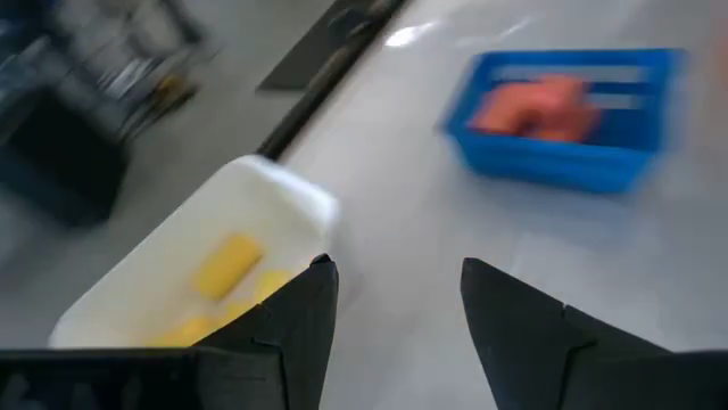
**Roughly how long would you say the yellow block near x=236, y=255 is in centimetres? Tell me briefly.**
Along its longest axis, the yellow block near x=236, y=255 measures 6.2cm.

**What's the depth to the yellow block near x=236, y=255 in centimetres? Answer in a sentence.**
The image puts the yellow block near x=236, y=255 at a depth of 33.0cm.

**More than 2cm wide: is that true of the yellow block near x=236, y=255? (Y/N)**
Y

